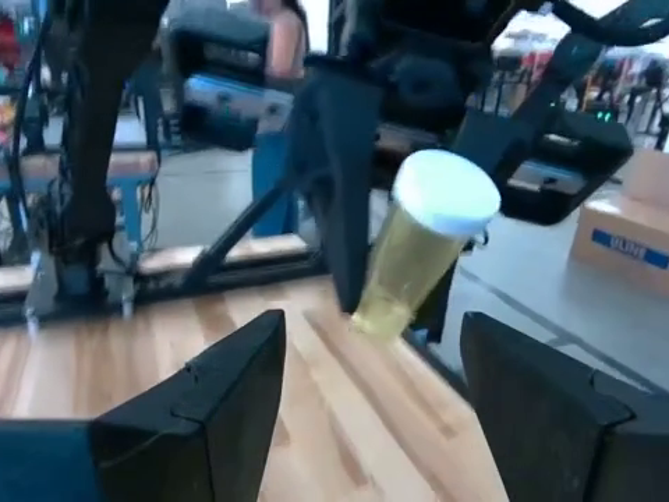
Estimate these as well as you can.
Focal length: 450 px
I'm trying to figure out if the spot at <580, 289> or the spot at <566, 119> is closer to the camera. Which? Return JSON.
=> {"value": "spot at <566, 119>"}
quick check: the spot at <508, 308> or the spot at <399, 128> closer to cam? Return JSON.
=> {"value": "spot at <399, 128>"}
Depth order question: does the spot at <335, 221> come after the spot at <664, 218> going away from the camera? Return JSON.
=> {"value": false}
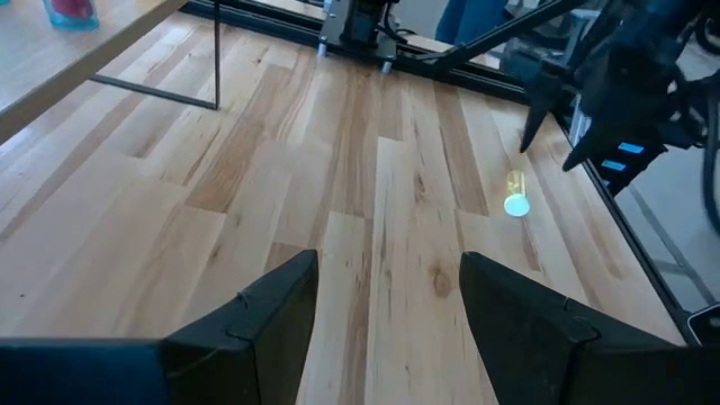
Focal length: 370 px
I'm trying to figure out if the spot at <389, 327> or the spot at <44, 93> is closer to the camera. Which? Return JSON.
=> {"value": "spot at <44, 93>"}
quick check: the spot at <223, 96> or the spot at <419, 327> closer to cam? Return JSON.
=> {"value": "spot at <419, 327>"}
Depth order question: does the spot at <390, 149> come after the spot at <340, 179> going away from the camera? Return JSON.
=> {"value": true}
